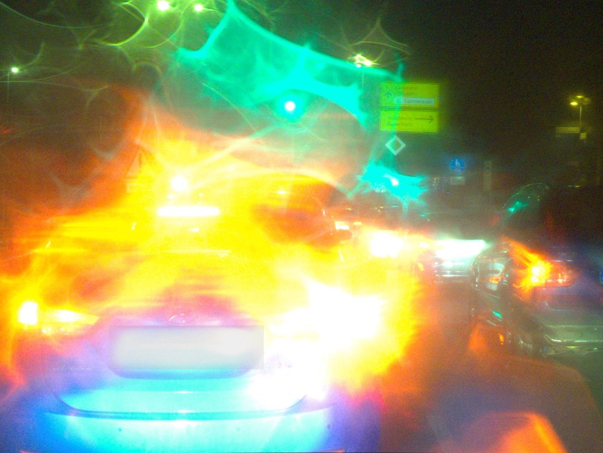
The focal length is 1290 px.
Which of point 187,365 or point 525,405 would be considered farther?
point 525,405

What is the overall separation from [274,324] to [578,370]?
18.6 ft

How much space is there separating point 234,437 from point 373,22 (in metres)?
44.8

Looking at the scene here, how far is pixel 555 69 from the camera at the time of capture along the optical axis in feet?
148

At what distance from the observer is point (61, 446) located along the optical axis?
550 cm

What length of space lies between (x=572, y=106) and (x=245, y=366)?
4350cm

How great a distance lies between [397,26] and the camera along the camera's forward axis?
49297mm

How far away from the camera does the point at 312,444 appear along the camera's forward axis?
17.9 ft

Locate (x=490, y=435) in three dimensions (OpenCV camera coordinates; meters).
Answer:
(1.26, 1.38, 8.60)

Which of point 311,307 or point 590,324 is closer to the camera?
point 311,307

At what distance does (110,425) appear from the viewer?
17.9ft

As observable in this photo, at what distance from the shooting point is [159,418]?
17.9 ft

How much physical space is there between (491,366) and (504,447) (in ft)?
14.6

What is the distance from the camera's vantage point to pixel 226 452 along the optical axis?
540 centimetres

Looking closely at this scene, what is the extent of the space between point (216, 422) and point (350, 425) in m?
0.56

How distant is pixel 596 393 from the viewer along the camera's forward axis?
34.7ft

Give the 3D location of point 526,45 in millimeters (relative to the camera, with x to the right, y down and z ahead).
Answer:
(8525, -6801, 48835)

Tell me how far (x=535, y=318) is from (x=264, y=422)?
5.63 meters

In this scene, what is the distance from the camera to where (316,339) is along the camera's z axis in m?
5.55

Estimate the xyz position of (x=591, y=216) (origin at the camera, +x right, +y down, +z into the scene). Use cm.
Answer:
(240, -8, 1066)
